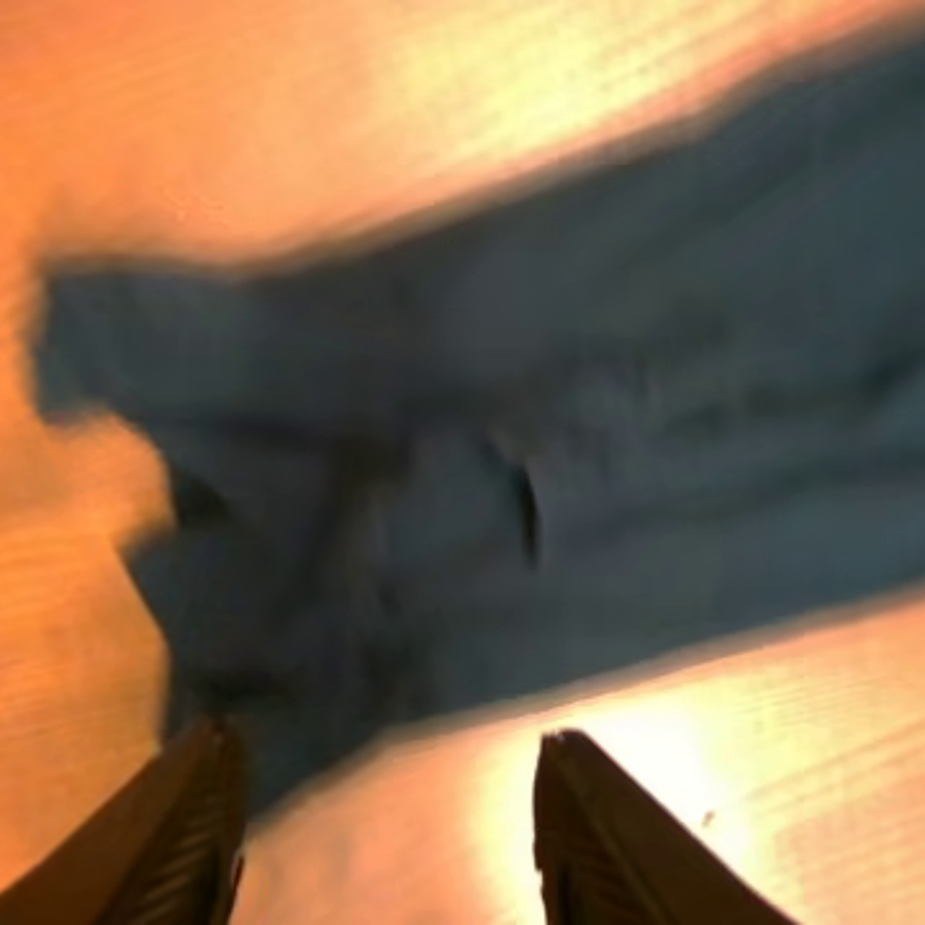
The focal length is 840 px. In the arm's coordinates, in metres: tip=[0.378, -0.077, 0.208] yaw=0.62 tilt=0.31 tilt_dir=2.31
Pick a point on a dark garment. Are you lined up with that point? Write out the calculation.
Dark garment: pixel (784, 371)
Where the gripper would land: (416, 470)
Gap right in the picture ≈ 0.132 m
Gap up in the picture ≈ 0.037 m
Picture right, in the arm's axes = (cos(yaw), sin(yaw)) = (cos(0.62), sin(0.62)) = (0.814, 0.581)
Picture up, in the arm's axes = (-sin(yaw), cos(yaw)) = (-0.581, 0.814)
Move = gap right × picture right + gap up × picture up = 0.132 × (0.814, 0.581) + 0.037 × (-0.581, 0.814) = (0.086, 0.107) m
New position = tip + move = (0.378, -0.077) + (0.086, 0.107) = (0.464, 0.030) m
Length of the move = √(0.086² + 0.107²) = 0.137 m
Lined up (within 0.02 m)? 0.137 ≥ 0.02, so no
